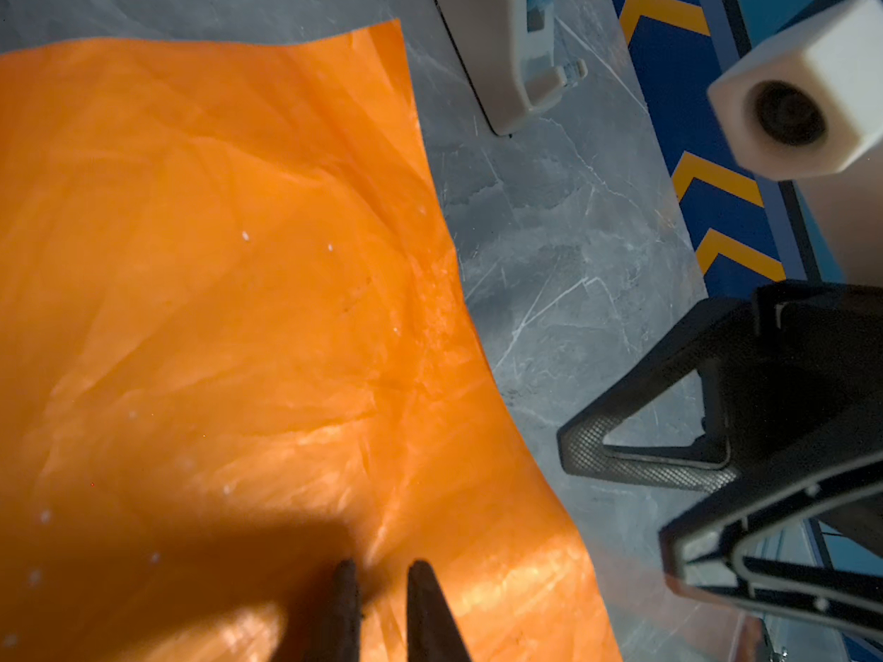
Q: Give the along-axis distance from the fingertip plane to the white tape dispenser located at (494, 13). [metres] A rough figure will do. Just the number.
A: 0.23
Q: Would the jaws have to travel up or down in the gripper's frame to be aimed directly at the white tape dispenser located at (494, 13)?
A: up
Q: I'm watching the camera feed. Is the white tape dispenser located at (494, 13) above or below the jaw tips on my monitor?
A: above
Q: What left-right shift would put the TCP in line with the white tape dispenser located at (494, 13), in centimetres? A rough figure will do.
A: right 6
